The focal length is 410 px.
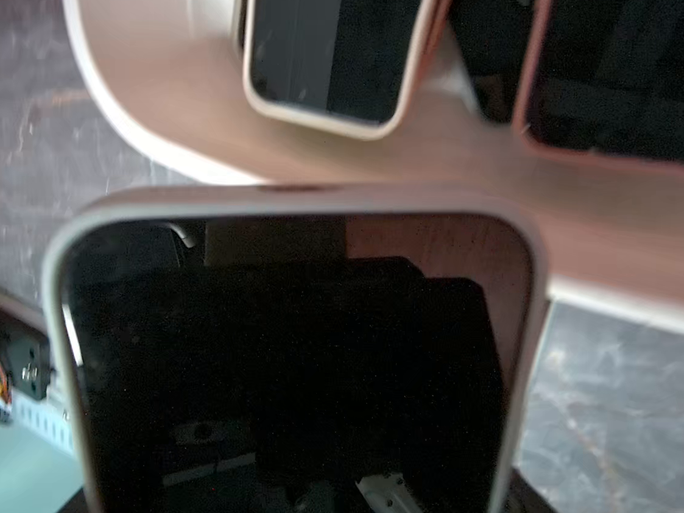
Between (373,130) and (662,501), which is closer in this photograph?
(373,130)

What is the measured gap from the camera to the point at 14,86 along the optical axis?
0.926 ft

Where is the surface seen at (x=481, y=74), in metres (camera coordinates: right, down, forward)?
(0.062, -0.077, 0.192)

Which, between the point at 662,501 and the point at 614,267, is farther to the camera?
the point at 662,501

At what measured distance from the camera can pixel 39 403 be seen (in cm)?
37.4

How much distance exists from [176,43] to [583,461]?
0.301 metres

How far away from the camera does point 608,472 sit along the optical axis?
23.9cm

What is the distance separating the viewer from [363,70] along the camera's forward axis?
0.164 m

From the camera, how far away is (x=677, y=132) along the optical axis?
0.496 feet

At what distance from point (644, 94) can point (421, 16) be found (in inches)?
3.15

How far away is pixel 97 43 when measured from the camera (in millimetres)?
167

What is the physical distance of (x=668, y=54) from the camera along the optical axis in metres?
0.147

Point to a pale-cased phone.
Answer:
(290, 390)

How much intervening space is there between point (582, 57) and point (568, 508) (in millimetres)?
226

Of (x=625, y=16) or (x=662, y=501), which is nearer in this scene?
(x=625, y=16)

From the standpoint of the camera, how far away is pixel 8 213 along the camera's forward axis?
32.1 centimetres

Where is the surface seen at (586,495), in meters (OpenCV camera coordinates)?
(0.134, 0.122, 0.246)

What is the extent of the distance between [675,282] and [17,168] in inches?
16.08
